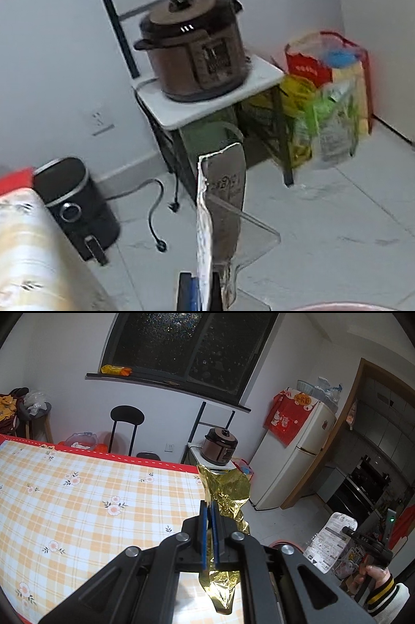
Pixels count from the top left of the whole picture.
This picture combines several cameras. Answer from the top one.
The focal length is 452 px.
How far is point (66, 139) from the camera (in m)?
1.574
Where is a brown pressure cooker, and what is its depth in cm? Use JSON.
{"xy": [193, 45], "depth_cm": 113.5}
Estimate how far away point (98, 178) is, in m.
1.703
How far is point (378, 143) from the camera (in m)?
1.568
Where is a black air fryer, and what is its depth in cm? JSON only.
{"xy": [76, 206], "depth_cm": 140.6}
